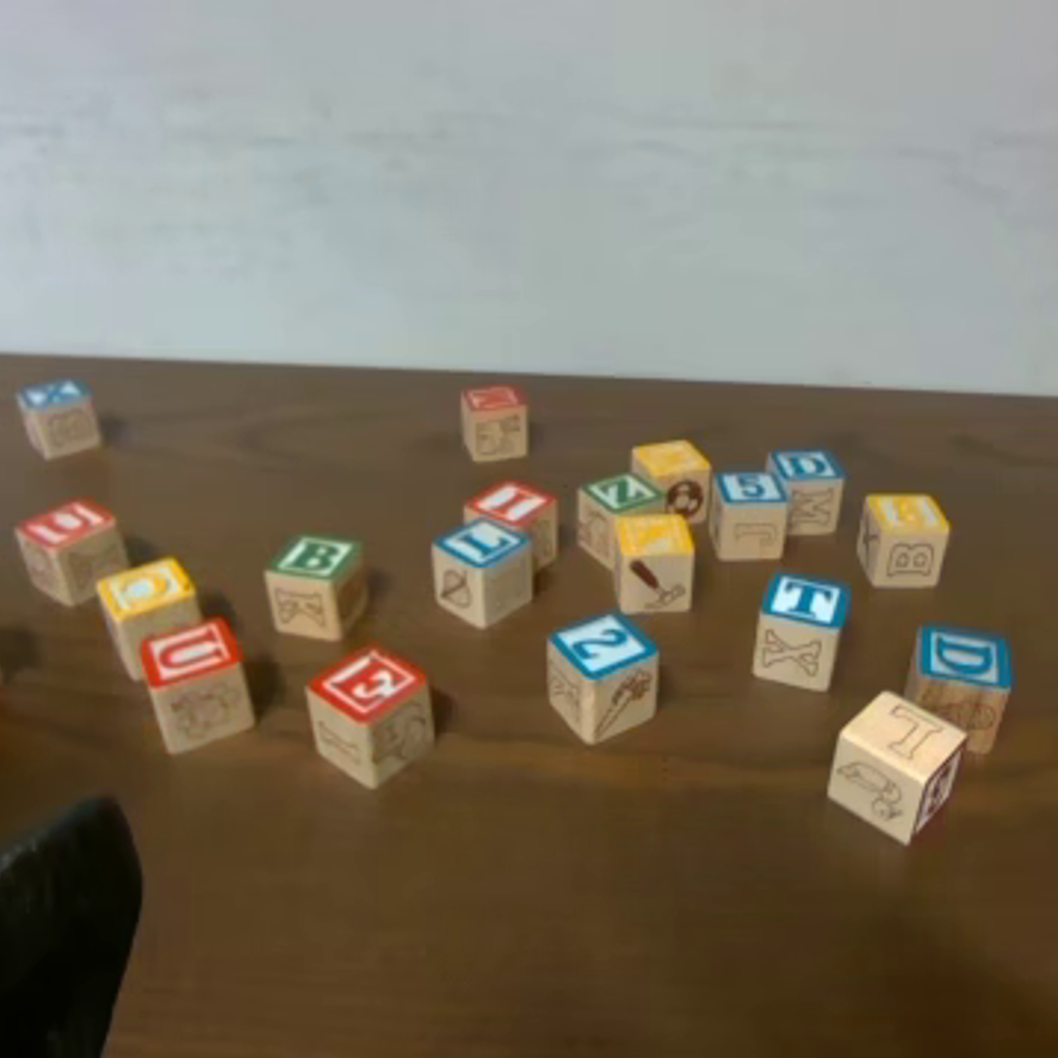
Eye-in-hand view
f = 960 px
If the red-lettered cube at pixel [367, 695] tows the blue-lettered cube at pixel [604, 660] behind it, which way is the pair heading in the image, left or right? left
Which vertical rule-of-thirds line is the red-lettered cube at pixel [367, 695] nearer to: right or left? left
